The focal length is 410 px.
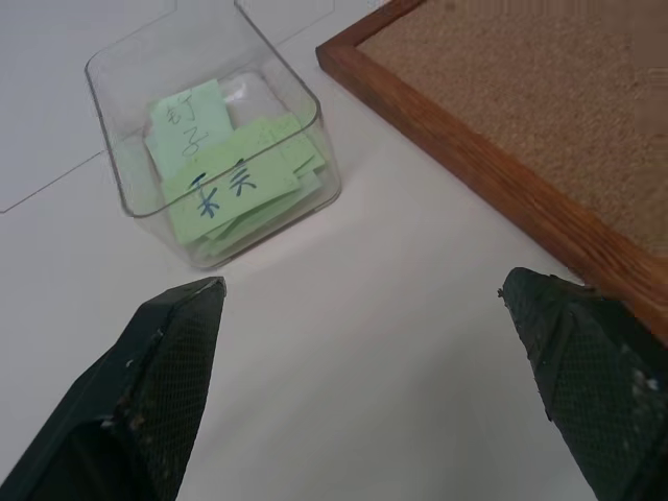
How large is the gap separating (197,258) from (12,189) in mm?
188

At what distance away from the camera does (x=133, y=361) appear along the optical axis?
0.204ft

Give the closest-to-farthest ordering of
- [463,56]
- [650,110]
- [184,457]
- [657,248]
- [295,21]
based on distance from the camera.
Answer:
1. [184,457]
2. [657,248]
3. [650,110]
4. [463,56]
5. [295,21]

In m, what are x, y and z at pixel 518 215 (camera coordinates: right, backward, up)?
(0.084, -0.186, 0.017)

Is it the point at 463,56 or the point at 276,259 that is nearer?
the point at 276,259

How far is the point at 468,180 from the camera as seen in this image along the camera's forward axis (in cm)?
20.5

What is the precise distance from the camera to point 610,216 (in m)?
0.173

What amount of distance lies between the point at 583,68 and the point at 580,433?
21.5cm

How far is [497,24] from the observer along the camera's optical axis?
0.250m

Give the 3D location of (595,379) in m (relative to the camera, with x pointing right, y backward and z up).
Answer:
(0.044, -0.068, -0.021)

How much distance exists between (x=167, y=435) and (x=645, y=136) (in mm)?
227

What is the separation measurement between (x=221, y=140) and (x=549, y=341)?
0.223m

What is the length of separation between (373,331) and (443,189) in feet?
0.276

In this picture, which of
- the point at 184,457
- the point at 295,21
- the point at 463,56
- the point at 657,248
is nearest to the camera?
the point at 184,457

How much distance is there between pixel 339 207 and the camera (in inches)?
8.62

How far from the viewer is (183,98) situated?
0.932ft

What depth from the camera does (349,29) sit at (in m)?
0.279

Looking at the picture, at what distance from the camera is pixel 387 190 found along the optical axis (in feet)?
0.712

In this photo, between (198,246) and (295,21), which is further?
(295,21)

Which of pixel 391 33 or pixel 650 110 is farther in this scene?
pixel 391 33

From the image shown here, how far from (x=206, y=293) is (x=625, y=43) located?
25.7 centimetres

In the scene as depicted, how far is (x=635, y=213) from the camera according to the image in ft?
0.564

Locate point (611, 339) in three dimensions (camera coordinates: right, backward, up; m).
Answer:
(0.044, -0.064, -0.014)
